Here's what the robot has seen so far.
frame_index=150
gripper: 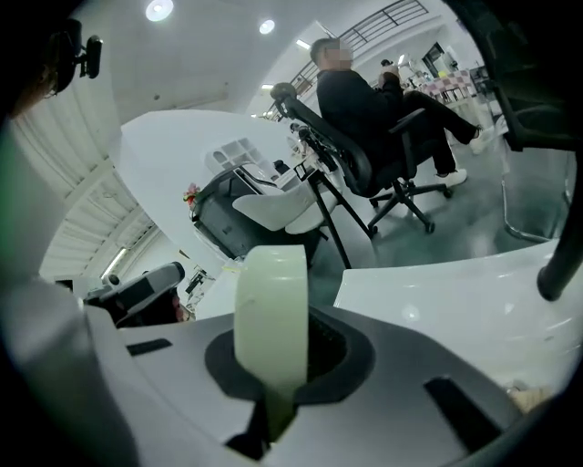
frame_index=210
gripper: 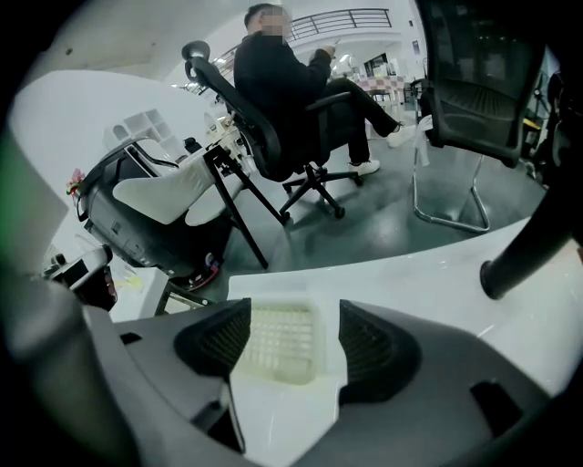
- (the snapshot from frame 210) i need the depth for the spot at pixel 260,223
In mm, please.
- Around 1114 millimetres
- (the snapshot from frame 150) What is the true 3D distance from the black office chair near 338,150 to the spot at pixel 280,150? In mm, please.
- Around 3049 millimetres
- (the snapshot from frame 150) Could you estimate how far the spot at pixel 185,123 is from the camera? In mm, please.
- Around 1811 millimetres
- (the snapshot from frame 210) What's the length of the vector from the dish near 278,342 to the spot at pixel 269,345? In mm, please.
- Around 13 millimetres
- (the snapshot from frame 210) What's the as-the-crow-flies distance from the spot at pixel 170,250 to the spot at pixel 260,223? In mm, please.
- Around 679 millimetres
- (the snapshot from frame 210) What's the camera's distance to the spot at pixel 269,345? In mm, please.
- Around 135 millimetres
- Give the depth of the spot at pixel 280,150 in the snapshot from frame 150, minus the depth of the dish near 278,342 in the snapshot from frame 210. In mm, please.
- 3049 millimetres
